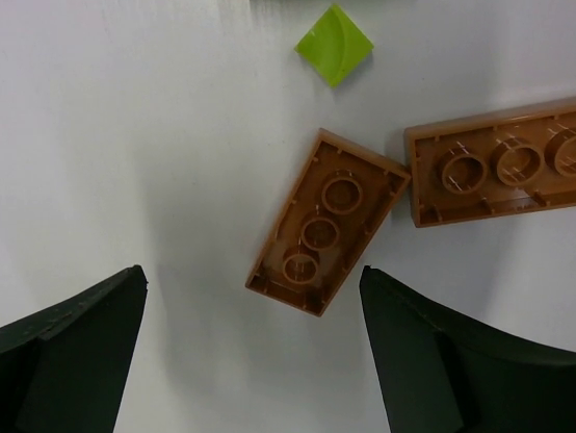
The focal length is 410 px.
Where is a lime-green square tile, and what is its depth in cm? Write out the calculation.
Position in the image: (333, 44)
Endpoints: (313, 67), (356, 25)
Span in the image = sqrt((356 - 313)**2 + (67 - 25)**2) = 60 px
Real span ~ 1.6 cm
Distance = focal length * real span / span in the image = 410 * 1.6 / 60 = 10.9 cm
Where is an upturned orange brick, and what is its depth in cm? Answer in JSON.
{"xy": [326, 222], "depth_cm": 13.8}
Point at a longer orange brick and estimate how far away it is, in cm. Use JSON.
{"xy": [504, 171], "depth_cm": 12.3}
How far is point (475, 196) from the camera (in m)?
0.13
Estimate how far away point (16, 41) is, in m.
0.13
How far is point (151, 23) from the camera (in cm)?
12.3
